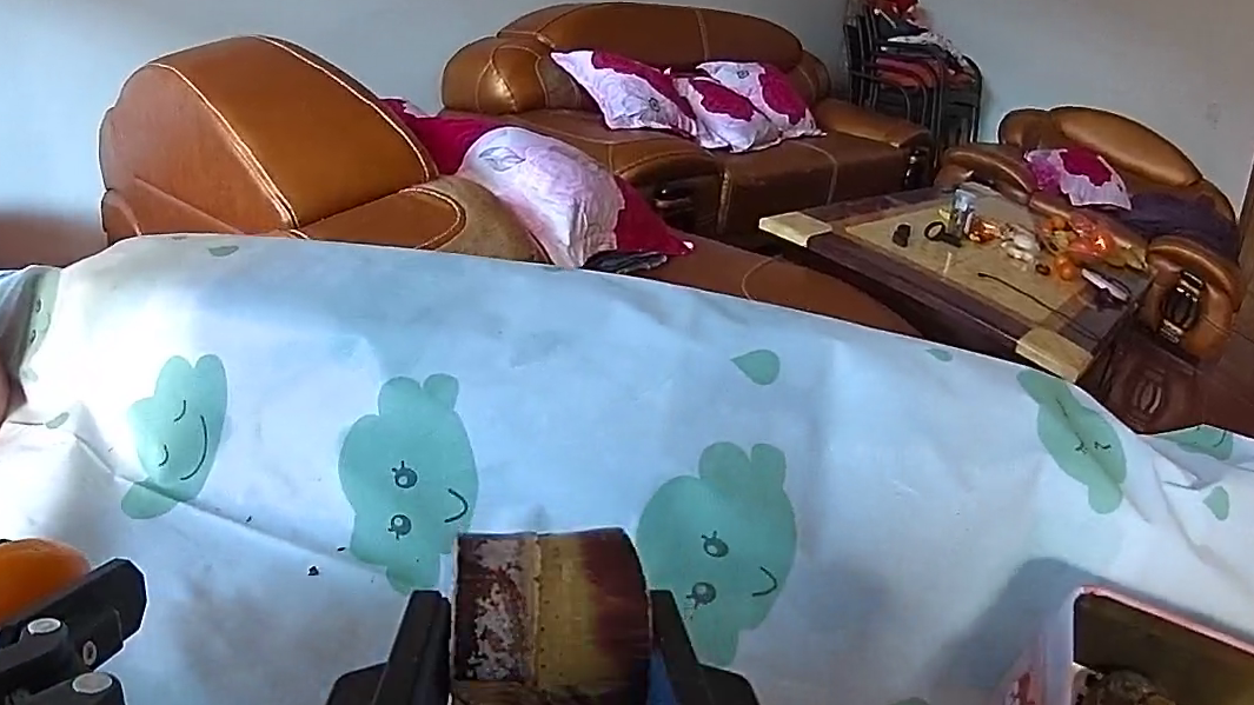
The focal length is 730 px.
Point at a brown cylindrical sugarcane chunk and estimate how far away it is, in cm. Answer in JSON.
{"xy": [549, 611], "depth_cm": 10.4}
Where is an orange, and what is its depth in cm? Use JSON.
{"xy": [12, 573], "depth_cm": 13.1}
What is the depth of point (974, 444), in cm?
17.9
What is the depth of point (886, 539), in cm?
18.0
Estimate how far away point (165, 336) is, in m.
0.242
